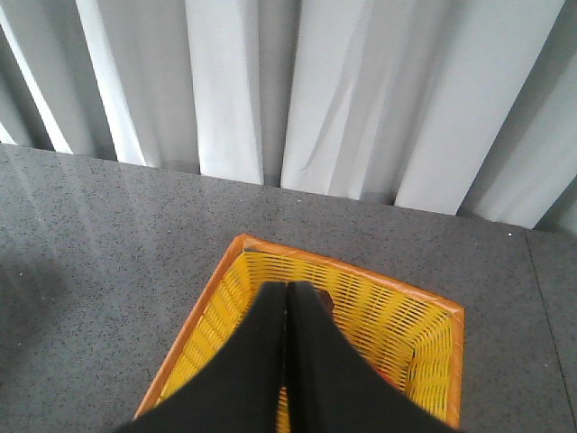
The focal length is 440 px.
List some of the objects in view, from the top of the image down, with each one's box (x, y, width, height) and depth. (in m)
- white curtain: [0, 0, 577, 233]; 0.536 m
- yellow plastic crate: [135, 235, 329, 193]; 0.537 m

